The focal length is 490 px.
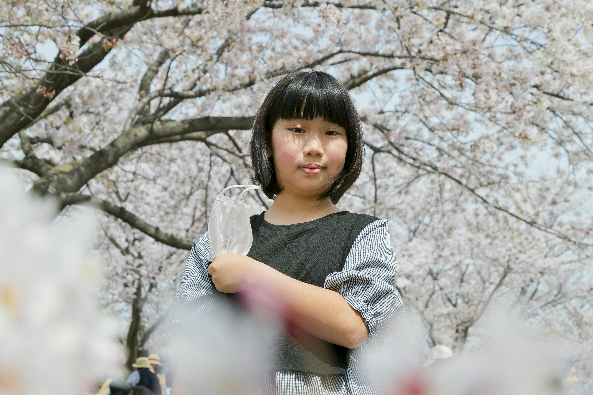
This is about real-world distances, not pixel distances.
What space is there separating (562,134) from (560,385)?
6203 millimetres

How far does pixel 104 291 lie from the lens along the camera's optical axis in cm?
32

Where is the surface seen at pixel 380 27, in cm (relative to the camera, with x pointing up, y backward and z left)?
(199, -568, -98)

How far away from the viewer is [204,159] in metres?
9.36

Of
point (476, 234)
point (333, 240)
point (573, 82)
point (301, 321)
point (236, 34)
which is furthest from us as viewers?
point (476, 234)

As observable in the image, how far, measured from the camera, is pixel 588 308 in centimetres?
1178

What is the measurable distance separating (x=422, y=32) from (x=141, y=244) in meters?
8.27

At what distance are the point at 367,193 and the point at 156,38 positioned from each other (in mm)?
5329

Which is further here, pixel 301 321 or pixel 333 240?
pixel 333 240

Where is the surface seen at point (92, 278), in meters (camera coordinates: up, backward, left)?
(-0.04, -0.26, 0.11)

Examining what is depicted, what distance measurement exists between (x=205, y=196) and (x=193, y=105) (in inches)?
56.2

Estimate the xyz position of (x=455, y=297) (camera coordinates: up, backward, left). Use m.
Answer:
(-2.55, -12.36, -4.03)

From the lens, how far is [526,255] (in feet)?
34.8

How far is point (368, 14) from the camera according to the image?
6.16 meters

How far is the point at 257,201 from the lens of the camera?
284 inches

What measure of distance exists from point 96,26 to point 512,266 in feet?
32.3

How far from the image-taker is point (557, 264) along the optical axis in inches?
434

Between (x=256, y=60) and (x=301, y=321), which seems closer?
(x=301, y=321)

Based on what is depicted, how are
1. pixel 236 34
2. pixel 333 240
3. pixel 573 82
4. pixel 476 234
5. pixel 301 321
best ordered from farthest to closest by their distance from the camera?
pixel 476 234 → pixel 236 34 → pixel 573 82 → pixel 333 240 → pixel 301 321

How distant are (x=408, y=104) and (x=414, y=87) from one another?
842 mm

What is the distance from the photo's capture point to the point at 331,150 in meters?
1.12

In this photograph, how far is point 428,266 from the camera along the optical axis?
1059cm

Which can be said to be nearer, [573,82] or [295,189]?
[295,189]
